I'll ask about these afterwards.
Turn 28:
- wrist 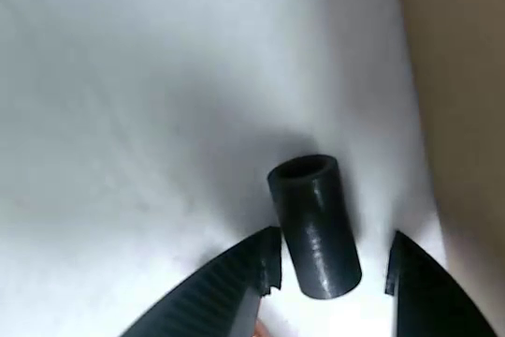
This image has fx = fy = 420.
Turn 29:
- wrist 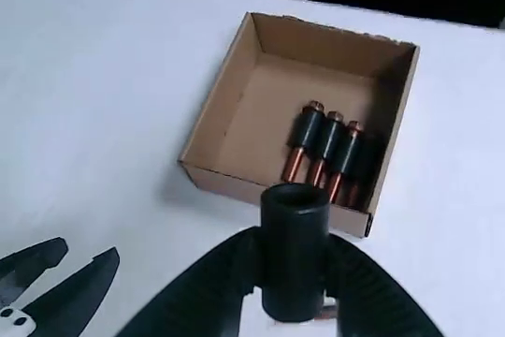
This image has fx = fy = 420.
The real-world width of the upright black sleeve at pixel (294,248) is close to 0.02 m.
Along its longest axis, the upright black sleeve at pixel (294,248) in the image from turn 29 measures 0.04 m.
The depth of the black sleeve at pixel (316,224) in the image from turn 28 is 0.12 m.
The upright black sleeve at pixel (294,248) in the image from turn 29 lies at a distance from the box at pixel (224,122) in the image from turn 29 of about 0.26 m.
